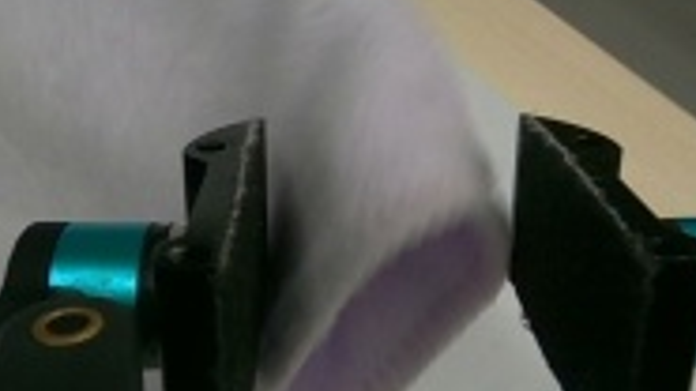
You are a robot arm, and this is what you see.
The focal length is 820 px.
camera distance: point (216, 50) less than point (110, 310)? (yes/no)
no

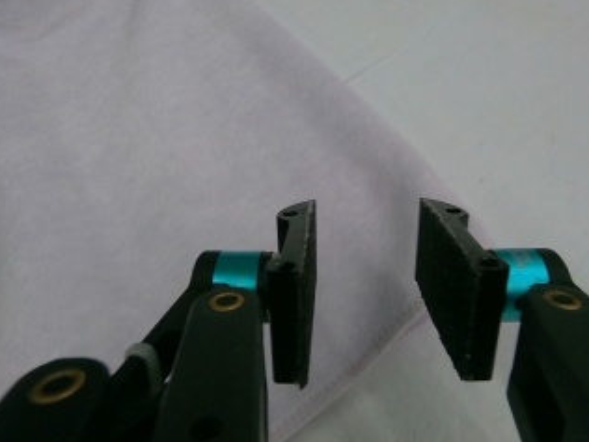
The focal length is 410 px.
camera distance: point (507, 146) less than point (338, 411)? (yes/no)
no

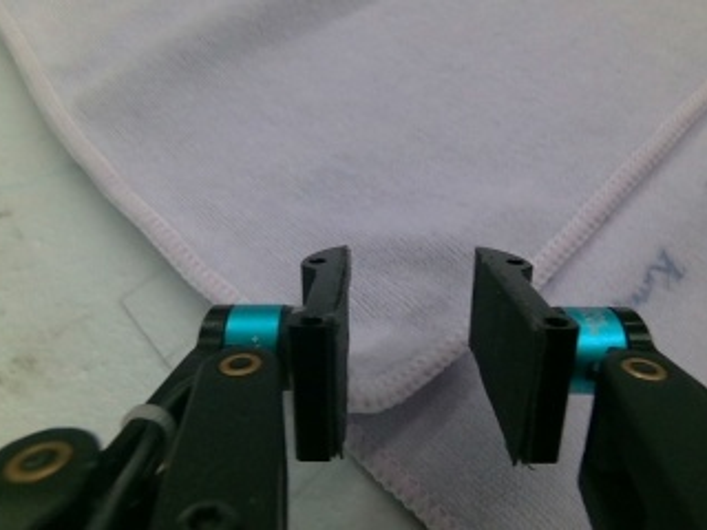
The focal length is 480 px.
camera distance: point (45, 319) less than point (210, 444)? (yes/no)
no

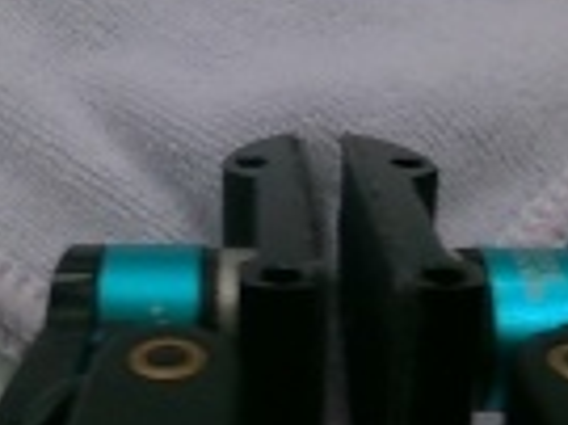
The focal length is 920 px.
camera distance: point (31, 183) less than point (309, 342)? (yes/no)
no

